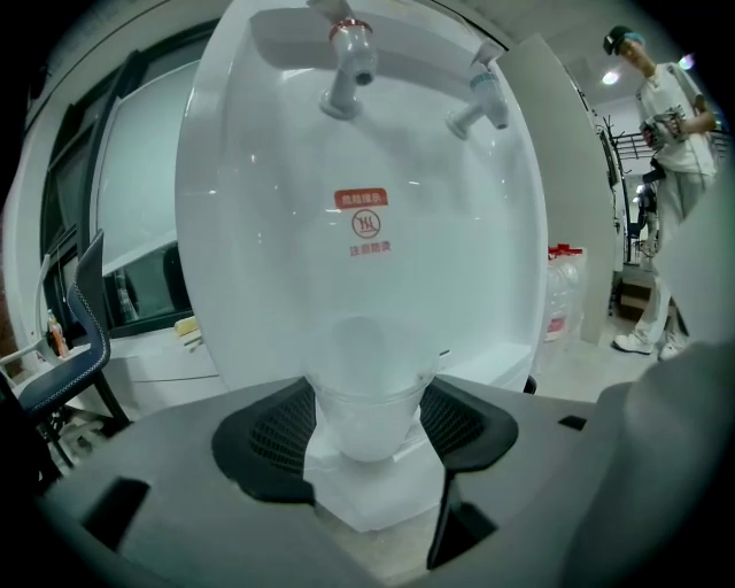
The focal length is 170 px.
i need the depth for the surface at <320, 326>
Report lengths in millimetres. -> 109 millimetres
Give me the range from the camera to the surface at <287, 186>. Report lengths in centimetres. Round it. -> 9 centimetres
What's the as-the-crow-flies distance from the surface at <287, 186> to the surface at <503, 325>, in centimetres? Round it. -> 24 centimetres
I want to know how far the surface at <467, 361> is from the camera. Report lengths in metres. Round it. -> 0.16 metres
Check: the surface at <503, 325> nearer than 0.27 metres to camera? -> Yes
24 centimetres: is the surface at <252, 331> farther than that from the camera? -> No
